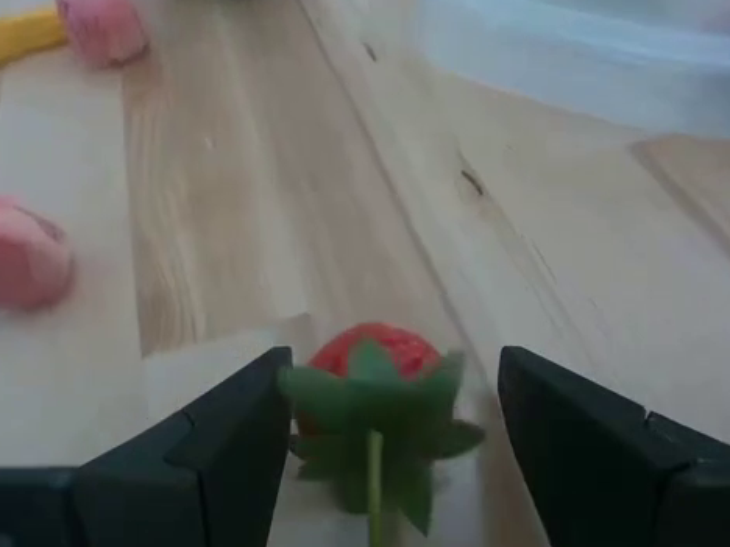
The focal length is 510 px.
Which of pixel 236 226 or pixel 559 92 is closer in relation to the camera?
pixel 236 226

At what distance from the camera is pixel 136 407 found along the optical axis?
0.120 metres

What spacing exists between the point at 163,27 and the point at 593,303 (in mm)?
196

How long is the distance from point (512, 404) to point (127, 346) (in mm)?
94

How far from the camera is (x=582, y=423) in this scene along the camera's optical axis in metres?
0.075

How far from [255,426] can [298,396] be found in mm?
15

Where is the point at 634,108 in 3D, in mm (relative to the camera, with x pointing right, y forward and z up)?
(91, 174, 56)

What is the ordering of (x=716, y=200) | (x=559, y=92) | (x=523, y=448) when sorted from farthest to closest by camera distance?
(x=559, y=92) → (x=716, y=200) → (x=523, y=448)

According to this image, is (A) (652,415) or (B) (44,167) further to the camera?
(B) (44,167)

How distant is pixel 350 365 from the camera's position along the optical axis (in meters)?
0.091

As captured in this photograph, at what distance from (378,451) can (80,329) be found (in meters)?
0.088

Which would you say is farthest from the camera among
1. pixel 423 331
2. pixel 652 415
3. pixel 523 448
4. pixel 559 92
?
pixel 559 92

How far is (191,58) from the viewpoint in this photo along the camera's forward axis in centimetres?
19.6

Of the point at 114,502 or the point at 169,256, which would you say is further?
the point at 169,256

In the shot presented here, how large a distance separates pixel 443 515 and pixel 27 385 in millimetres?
104

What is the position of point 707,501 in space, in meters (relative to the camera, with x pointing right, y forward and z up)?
(0.035, 0.053, -0.024)

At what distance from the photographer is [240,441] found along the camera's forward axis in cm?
7.0

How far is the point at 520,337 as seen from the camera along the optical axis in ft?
0.426

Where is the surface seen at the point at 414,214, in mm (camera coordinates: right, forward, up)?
(14, 152, 18)

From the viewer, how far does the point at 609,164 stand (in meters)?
0.161

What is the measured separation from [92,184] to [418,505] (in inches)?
5.34

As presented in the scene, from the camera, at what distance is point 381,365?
91mm

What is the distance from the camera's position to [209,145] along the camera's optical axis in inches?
6.62
